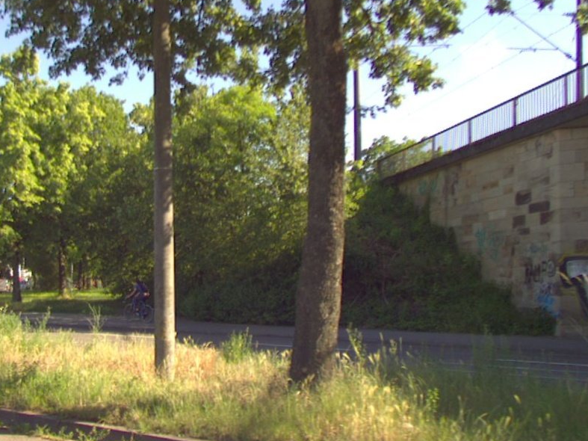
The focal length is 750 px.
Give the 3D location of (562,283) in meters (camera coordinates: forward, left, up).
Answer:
(22.59, -7.08, -1.72)

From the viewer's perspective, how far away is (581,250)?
22426mm

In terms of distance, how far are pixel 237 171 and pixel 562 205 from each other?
38.4 feet

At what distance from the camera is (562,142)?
22824 mm

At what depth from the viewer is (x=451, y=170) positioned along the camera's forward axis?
28969 mm

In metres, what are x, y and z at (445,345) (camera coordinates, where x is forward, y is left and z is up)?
(9.89, -1.81, -1.52)

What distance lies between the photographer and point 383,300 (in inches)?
1033

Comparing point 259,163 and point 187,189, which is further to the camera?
point 187,189

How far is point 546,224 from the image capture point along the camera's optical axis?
23.4 m

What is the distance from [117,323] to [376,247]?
10.1m

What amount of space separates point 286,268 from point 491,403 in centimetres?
1976

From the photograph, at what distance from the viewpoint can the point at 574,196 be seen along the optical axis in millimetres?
22577

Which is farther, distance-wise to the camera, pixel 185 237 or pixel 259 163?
pixel 185 237

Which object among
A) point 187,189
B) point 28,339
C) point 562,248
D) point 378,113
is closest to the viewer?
point 378,113

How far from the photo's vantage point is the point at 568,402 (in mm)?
6917

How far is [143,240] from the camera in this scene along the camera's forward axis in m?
33.1

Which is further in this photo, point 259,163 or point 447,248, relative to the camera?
point 447,248

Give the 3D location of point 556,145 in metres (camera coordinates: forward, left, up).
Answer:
(23.04, -6.98, 1.95)

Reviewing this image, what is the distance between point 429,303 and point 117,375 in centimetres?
1841

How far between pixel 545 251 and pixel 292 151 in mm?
9415

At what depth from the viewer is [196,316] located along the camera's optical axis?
1129 inches

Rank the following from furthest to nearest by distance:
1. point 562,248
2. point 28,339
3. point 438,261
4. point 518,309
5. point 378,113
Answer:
1. point 438,261
2. point 518,309
3. point 562,248
4. point 28,339
5. point 378,113

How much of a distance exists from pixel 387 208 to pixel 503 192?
6677mm
